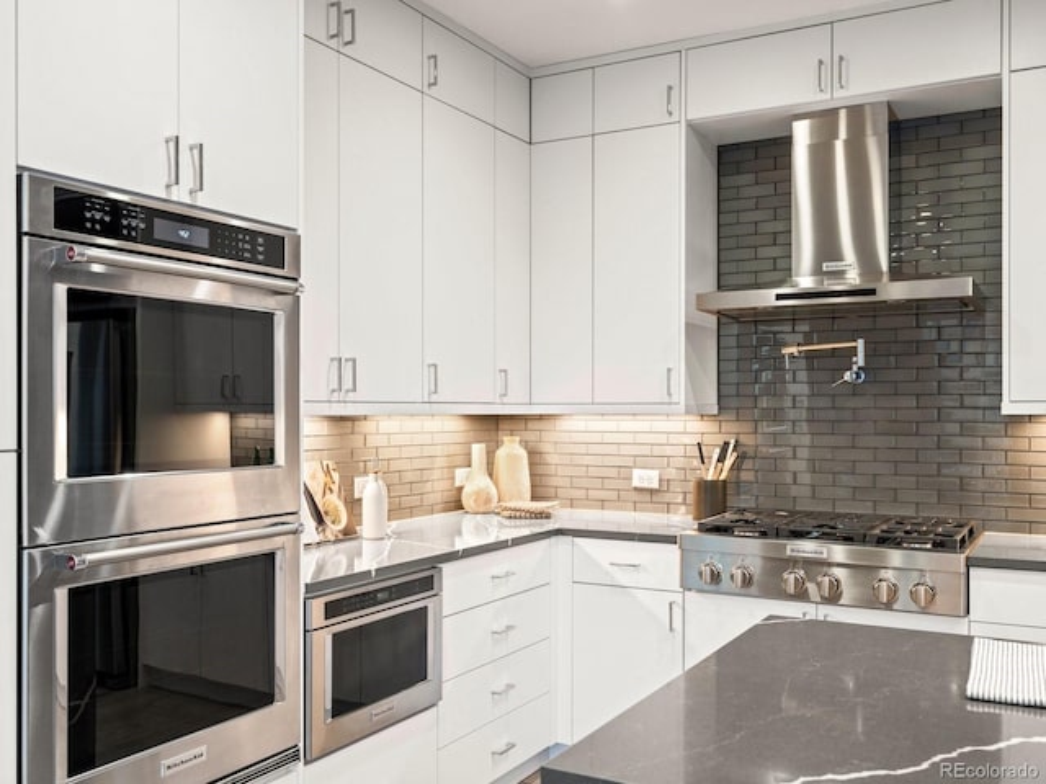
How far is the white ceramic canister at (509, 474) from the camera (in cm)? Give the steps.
Edge pixels: (507, 435), (514, 504)
Actual size ≈ 31.3 cm
Size in the image = √((514 - 507)² + (504 - 435)²) = 69 px
Focal length ≈ 1010 px
Distance = focal length · actual size / size in the image = 1010 · 31.3 / 69 = 458.2 cm
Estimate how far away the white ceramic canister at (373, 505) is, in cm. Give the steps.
Edge pixels: (374, 471), (374, 540)
Actual size ≈ 24.7 cm
Size in the image = 540 - 471 = 69 px
Distance = focal length · actual size / size in the image = 1010 · 24.7 / 69 = 361.6 cm
